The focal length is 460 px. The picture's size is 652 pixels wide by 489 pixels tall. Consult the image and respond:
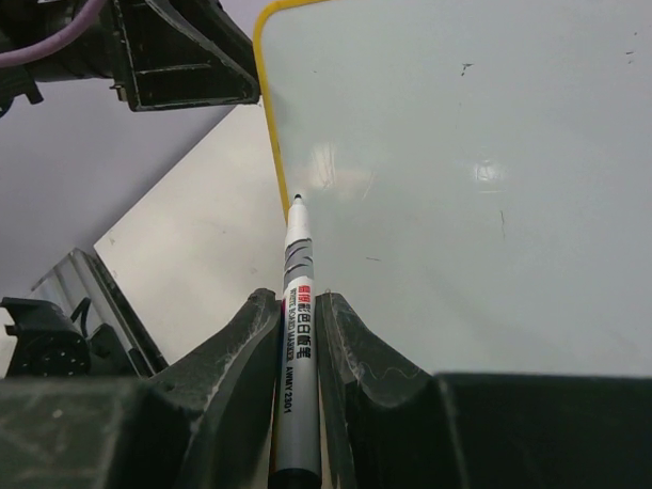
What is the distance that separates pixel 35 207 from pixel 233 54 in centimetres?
47.5

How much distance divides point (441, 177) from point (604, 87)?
91 mm

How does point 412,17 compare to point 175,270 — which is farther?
point 175,270

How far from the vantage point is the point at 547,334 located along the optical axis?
0.286m

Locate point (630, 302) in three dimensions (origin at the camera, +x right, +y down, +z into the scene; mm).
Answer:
(165, 32, 256)

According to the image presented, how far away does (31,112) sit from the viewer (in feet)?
1.891

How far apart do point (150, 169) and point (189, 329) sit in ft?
1.033

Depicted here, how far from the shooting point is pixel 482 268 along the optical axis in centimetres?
29.0

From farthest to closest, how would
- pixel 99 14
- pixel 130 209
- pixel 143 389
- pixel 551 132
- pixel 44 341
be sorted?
pixel 130 209 → pixel 44 341 → pixel 99 14 → pixel 551 132 → pixel 143 389

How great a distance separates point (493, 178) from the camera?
26.4 cm

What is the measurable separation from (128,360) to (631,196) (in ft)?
1.631

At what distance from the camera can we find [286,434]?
96 millimetres

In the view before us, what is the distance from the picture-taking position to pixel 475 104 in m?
0.252

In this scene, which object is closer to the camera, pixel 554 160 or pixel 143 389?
pixel 143 389

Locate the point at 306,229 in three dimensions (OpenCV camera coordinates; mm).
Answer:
(-7, -5, 163)

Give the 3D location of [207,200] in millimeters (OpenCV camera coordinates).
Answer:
(-164, -61, 633)

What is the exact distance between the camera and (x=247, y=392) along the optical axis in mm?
68

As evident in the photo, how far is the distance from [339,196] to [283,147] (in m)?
0.052

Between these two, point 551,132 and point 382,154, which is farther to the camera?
point 382,154

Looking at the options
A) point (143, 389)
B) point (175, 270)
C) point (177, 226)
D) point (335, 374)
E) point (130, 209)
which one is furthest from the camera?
point (130, 209)

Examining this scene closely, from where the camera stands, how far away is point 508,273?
0.928ft

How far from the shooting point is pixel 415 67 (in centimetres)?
25.9
